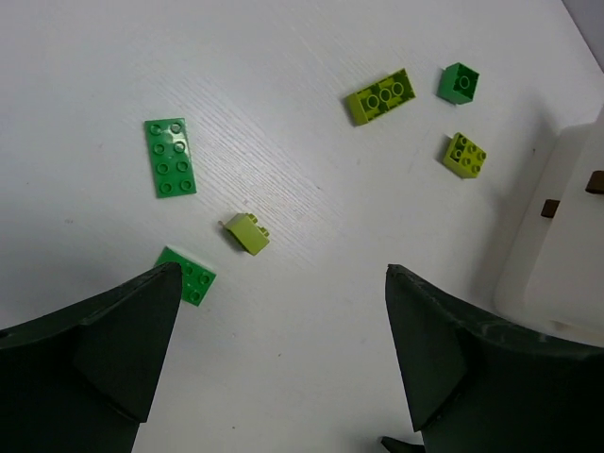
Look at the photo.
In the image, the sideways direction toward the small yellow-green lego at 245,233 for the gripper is left.
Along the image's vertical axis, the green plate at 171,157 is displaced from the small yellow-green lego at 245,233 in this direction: up.
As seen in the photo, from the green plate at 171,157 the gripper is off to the right.
